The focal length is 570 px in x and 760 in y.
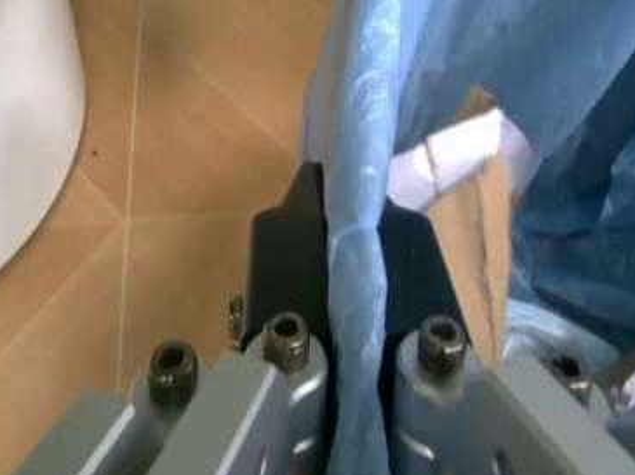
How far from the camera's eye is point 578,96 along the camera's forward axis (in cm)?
19.2

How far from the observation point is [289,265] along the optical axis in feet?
0.34

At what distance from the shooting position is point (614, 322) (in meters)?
0.24

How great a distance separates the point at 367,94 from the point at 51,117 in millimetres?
436

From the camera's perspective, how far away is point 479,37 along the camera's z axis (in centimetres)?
18.3

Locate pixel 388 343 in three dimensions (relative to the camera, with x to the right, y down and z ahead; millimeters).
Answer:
(12, 13, 95)

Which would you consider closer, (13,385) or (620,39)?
(620,39)

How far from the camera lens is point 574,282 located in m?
0.25

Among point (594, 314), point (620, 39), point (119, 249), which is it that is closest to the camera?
point (620, 39)

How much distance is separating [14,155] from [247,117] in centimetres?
21.6

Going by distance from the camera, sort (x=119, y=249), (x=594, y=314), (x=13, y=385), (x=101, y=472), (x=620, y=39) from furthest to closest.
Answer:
(x=119, y=249) > (x=13, y=385) > (x=594, y=314) > (x=620, y=39) > (x=101, y=472)

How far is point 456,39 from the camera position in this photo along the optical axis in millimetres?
177

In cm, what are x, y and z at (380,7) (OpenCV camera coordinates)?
(1.2, -3.3, 10.8)

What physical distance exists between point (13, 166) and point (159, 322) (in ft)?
0.49

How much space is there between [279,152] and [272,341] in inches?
18.16

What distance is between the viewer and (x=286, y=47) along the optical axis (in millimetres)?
595

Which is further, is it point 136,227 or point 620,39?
point 136,227

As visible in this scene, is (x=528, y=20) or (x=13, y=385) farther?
(x=13, y=385)

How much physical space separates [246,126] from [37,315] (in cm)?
22.9

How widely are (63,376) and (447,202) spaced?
0.38 meters

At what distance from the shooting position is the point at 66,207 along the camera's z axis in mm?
493

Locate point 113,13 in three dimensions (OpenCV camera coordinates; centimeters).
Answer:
(-21.8, -18.0, 58.2)

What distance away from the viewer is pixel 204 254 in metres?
0.49
